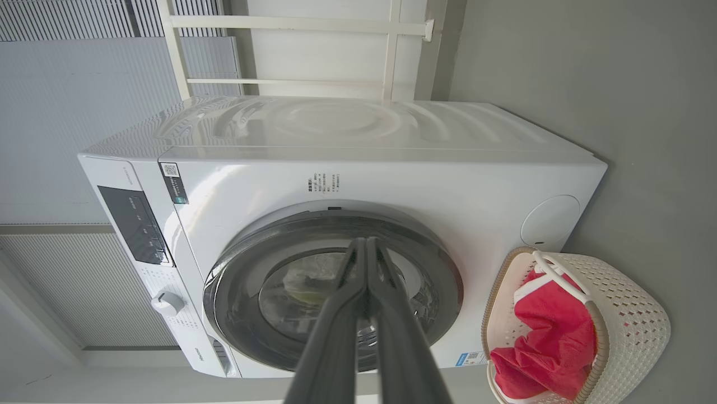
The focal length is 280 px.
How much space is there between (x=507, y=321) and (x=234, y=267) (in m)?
0.511

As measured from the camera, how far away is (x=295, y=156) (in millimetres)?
382

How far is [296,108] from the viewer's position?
0.601 m

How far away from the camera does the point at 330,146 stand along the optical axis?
41.4 cm

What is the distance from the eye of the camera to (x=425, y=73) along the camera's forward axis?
0.971 meters

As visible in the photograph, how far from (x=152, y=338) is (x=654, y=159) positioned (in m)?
2.209

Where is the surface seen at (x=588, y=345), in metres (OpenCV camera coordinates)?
(0.320, 0.201, 0.377)

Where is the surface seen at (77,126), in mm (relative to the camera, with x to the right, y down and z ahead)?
(-1069, -289, 982)

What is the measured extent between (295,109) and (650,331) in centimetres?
65.3

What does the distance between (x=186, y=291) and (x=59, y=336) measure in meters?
1.814

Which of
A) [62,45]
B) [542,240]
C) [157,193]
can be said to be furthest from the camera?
[62,45]

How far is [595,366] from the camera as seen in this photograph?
11.84 inches

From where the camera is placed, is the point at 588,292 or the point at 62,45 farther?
the point at 62,45

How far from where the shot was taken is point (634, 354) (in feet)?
0.986

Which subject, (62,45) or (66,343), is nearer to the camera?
(62,45)

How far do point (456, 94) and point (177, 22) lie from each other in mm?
904

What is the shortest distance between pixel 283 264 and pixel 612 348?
435 mm

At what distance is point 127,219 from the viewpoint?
409 mm

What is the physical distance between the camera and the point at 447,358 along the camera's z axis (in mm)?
662

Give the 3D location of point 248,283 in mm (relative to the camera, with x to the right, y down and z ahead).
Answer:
(-182, 131, 448)

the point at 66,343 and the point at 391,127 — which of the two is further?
the point at 66,343

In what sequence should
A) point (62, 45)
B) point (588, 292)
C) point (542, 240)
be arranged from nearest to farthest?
point (588, 292) → point (542, 240) → point (62, 45)

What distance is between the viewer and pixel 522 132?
49.5 cm
